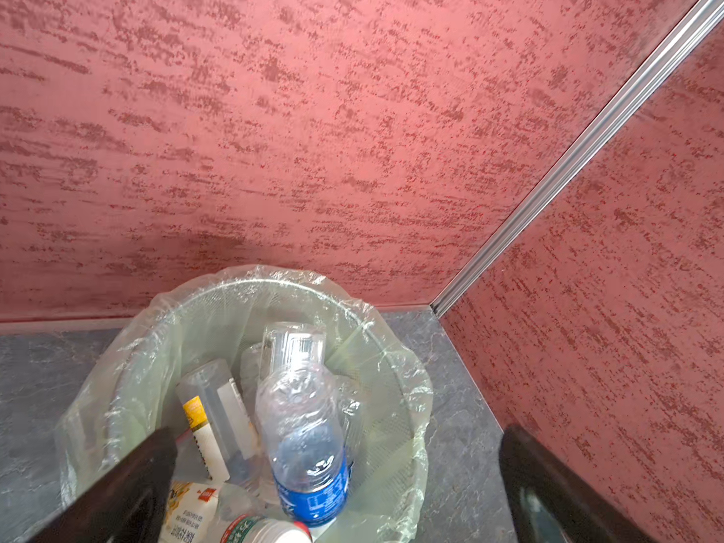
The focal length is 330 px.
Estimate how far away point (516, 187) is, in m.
0.709
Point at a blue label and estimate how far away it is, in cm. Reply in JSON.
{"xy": [316, 507], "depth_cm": 30.7}
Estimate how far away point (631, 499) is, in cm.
59.6
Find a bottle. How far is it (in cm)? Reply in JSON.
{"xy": [296, 408], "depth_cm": 33.3}
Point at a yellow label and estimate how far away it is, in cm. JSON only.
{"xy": [192, 408], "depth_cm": 34.3}
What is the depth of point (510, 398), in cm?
79.5
